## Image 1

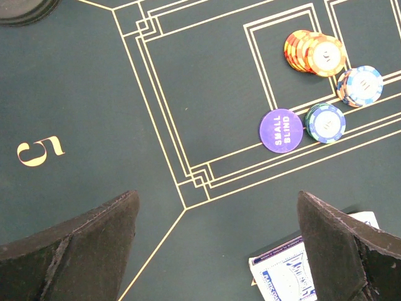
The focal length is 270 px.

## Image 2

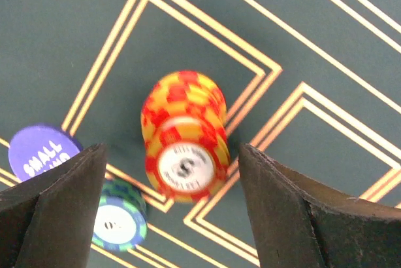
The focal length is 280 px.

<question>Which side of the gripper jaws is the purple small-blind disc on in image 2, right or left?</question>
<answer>Left.</answer>
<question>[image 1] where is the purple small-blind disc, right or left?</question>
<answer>Right.</answer>
